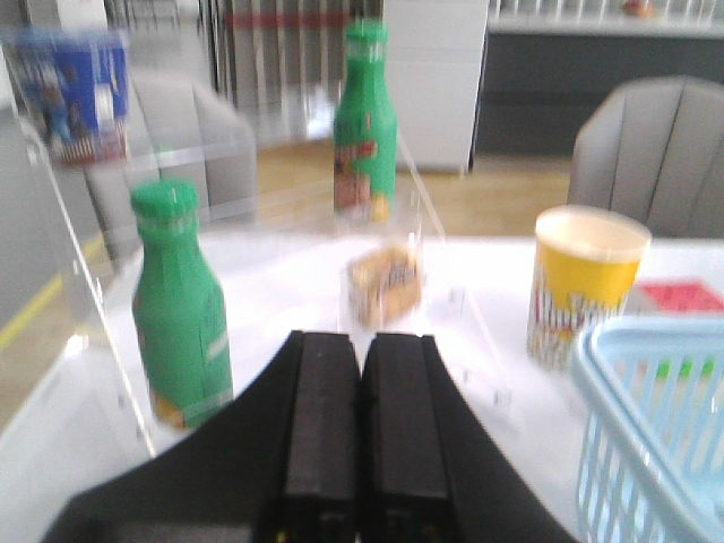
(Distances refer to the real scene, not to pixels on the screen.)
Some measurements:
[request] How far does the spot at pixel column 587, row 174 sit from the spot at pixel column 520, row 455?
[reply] 131 cm
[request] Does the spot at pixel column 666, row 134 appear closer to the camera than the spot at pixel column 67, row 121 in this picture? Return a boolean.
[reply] false
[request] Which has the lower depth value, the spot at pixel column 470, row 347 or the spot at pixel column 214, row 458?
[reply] the spot at pixel column 214, row 458
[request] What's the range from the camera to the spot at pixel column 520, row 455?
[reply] 56 cm
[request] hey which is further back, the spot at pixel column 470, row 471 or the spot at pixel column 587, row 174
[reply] the spot at pixel column 587, row 174
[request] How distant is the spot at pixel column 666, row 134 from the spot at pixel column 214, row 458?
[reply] 185 cm
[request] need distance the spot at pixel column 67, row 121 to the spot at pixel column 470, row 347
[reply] 52 cm
